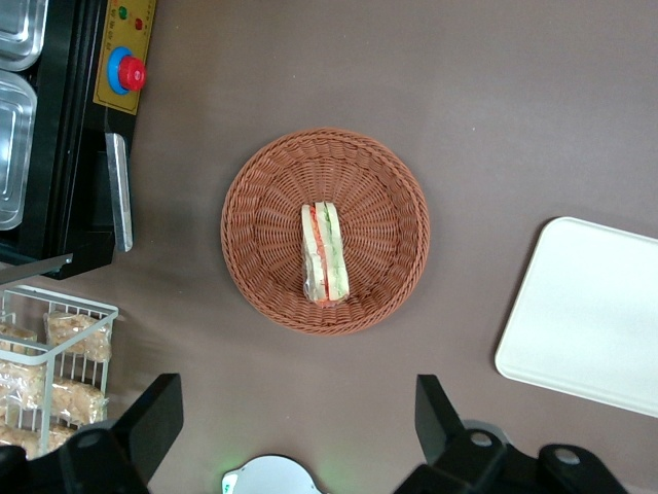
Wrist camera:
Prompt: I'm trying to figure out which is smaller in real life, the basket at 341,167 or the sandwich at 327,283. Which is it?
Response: the sandwich

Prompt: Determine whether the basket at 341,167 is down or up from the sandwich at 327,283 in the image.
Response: up

